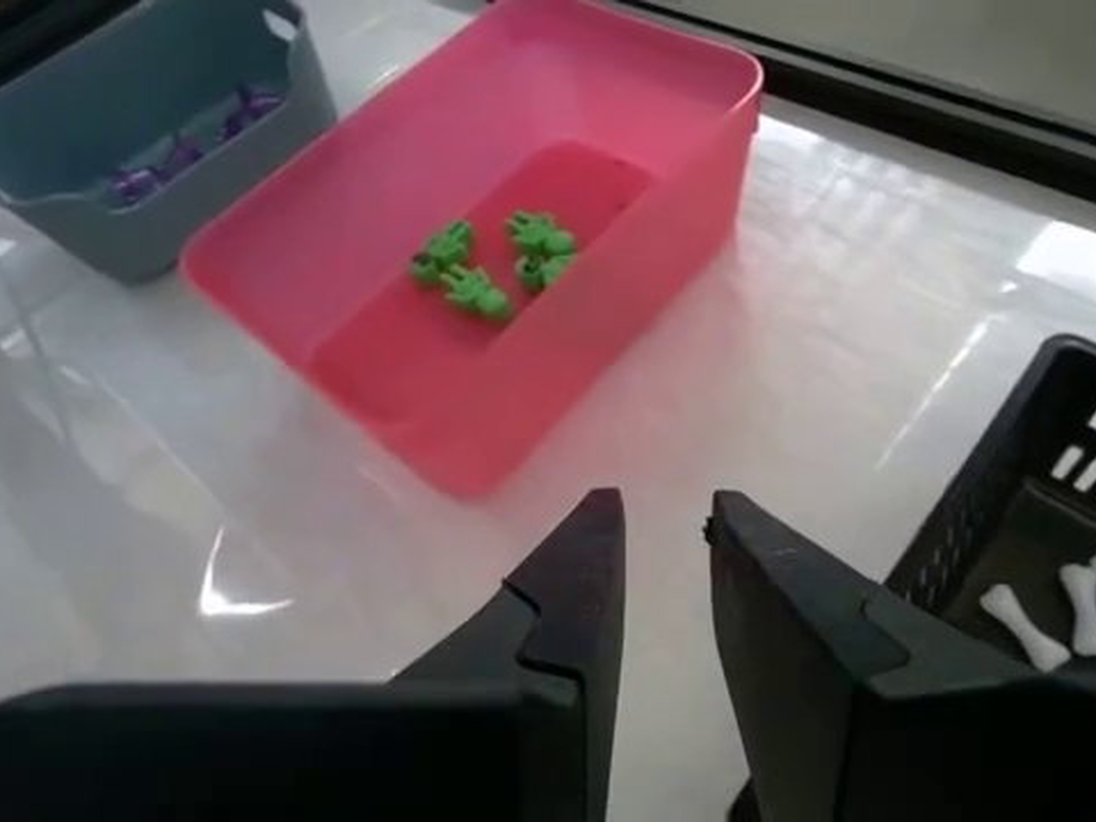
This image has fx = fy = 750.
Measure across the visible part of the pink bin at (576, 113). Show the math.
True size: about 13.5 cm
Edges: (386, 89), (642, 330)
Size in pixels = sqrt((642 - 386)^2 + (330 - 89)^2) = 352 px
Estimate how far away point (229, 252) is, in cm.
26.1
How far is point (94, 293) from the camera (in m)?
0.348
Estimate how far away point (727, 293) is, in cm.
29.2
